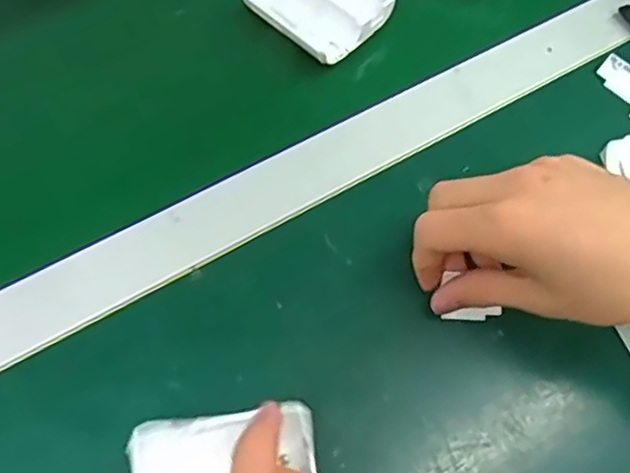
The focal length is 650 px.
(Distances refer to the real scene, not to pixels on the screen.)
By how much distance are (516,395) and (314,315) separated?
0.367ft

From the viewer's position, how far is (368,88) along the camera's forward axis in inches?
17.93

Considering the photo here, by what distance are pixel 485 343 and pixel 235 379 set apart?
0.132 metres

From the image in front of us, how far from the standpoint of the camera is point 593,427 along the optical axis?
0.331 meters

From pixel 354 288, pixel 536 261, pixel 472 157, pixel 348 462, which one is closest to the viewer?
pixel 536 261

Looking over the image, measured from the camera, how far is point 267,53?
0.447 metres

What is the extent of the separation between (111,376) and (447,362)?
0.171 meters

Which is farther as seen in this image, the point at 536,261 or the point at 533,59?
the point at 533,59

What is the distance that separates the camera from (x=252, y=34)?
17.57 inches

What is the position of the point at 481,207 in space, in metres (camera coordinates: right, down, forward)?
(0.076, -0.013, 0.297)

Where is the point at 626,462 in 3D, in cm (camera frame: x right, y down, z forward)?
(15.8, 11.5, 33.2)

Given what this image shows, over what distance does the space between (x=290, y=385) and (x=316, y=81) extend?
212mm

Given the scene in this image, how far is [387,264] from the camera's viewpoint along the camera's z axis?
0.362m

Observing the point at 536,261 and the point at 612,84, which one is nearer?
the point at 536,261

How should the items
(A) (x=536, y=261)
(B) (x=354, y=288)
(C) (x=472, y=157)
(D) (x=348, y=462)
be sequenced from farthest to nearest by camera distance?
(C) (x=472, y=157) > (B) (x=354, y=288) > (D) (x=348, y=462) > (A) (x=536, y=261)

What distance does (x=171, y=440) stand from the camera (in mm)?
294

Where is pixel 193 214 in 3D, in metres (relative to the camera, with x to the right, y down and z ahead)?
(-0.070, -0.013, 0.375)

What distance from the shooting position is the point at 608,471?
326mm

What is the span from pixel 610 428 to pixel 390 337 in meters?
0.119

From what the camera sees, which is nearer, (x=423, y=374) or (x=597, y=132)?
(x=423, y=374)

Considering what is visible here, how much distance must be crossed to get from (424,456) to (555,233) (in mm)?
128

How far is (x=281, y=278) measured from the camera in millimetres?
360

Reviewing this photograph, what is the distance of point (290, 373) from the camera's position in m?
0.338
